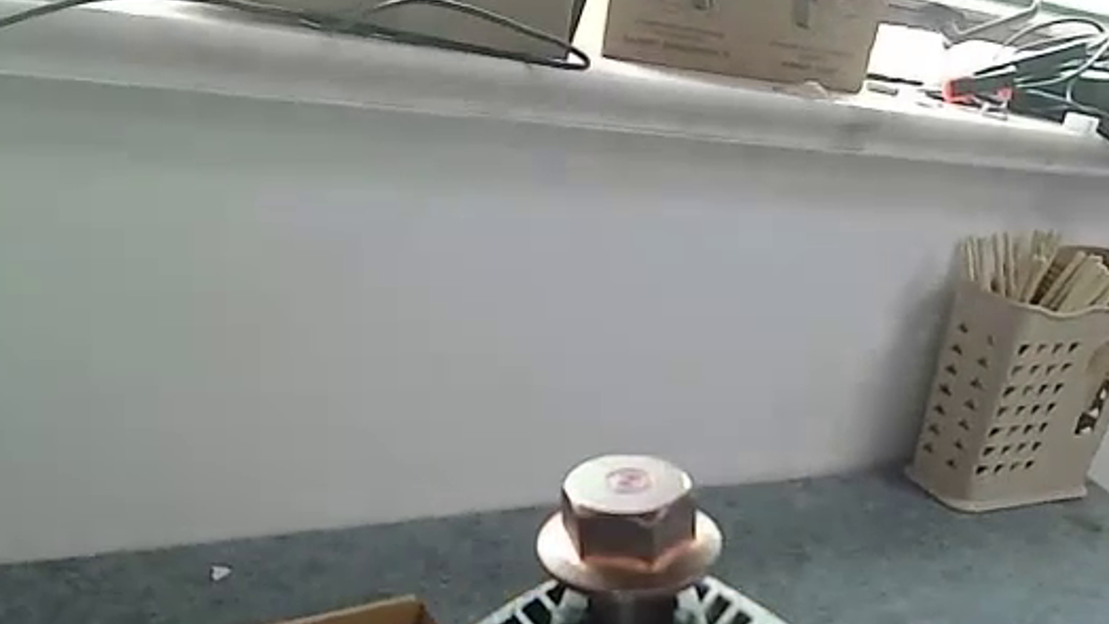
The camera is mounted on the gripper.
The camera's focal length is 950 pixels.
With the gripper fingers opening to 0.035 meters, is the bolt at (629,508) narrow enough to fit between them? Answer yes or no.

Yes

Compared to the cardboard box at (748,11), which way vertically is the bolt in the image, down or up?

Down

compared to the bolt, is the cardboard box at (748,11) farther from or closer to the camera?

Farther

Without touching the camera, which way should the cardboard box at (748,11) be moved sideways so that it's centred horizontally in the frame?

Left

